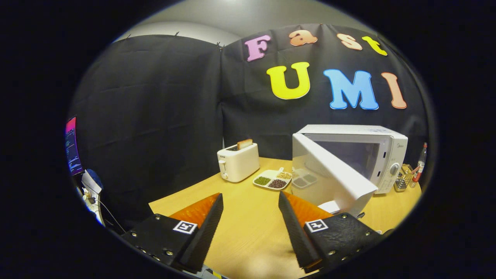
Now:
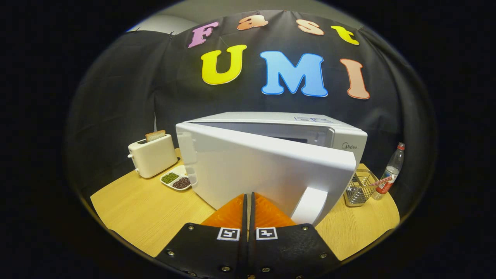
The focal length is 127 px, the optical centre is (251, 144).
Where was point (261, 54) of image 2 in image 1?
[324, 72]
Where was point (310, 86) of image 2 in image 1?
[366, 101]
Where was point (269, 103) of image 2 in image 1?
[335, 116]
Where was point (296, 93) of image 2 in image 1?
[356, 107]
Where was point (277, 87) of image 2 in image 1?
[341, 102]
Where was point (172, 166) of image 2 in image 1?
[257, 171]
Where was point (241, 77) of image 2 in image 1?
[309, 92]
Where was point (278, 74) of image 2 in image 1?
[341, 91]
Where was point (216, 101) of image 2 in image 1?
[291, 114]
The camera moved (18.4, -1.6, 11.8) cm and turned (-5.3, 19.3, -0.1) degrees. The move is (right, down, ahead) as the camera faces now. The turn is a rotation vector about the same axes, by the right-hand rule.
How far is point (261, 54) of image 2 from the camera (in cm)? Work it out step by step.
Same point in image 1: (324, 72)
Lens distortion: too large to triangulate
Depth ≈ 50.2 cm
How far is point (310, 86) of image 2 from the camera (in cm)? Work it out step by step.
Same point in image 1: (366, 101)
Lens distortion: too large to triangulate
Depth ≈ 49.7 cm
